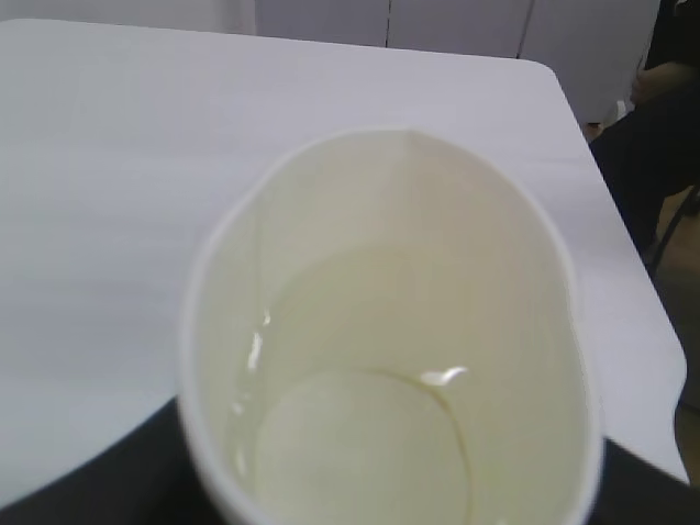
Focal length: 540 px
Of pixel [471, 110] and pixel [4, 309], the one farther from the camera is pixel [471, 110].
The image puts pixel [332, 67] at a depth of 53.5 cm.
Judging by eye, pixel [510, 65] is 56.4 cm from the camera.
Pixel [229, 201] is at a depth of 36.8 cm.
From the viewpoint of this photo, pixel [66, 246] is 32.7 cm away.
The z-distance from the camera to pixel [652, 433] is 25.9 cm.
Taking depth into account, pixel [652, 433] and pixel [510, 65] are 42.0 cm apart.
